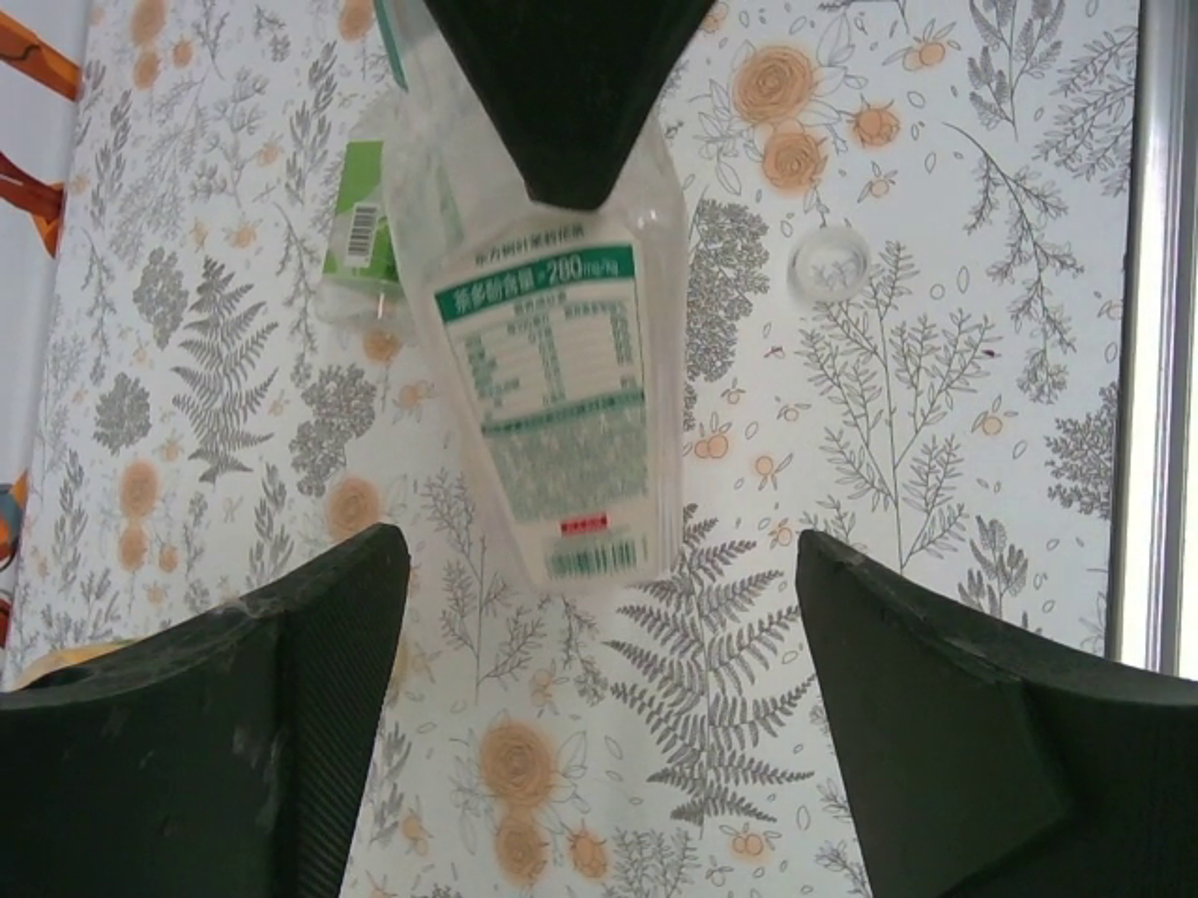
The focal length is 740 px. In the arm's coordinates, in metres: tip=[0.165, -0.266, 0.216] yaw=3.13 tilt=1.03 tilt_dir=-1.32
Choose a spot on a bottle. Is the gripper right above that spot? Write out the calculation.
Bottle: at (553, 356)
Going straight down, the gripper lands at: (784, 534)
Gap right in the image ~ -0.007 m
Gap up in the image ~ 0.038 m
Image right, in the arm's axes = (cos(yaw), sin(yaw)) = (cos(3.13), sin(3.13)) = (-1.000, 0.012)
Image up, in the arm's axes = (-sin(yaw), cos(yaw)) = (-0.012, -1.000)
Move = gap right * image right + gap up * image up = -0.007 * (-1.000, 0.012) + 0.038 * (-0.012, -1.000) = (0.007, -0.038) m
Target = tip + move = (0.165, -0.266) + (0.007, -0.038) = (0.172, -0.304) m
Length of the move = sqrt(0.007**2 + (-0.038)**2) = 0.039 m
Lined up (within 0.02 m)? 0.039 >= 0.02, so no
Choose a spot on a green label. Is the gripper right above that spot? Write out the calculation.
Green label: at (356, 234)
Going straight down, the gripper lands at: (784, 534)
Gap right in the image ~ -0.202 m
Gap up in the image ~ 0.155 m
Image right, in the arm's axes = (cos(yaw), sin(yaw)) = (cos(3.13), sin(3.13)) = (-1.000, 0.012)
Image up, in the arm's axes = (-sin(yaw), cos(yaw)) = (-0.012, -1.000)
Move = gap right * image right + gap up * image up = -0.202 * (-1.000, 0.012) + 0.155 * (-0.012, -1.000) = (0.200, -0.157) m
Target = tip + move = (0.165, -0.266) + (0.200, -0.157) = (0.365, -0.423) m
Length of the move = sqrt(0.200**2 + (-0.157)**2) = 0.254 m
Lined up (within 0.02 m)? 0.254 >= 0.02, so no
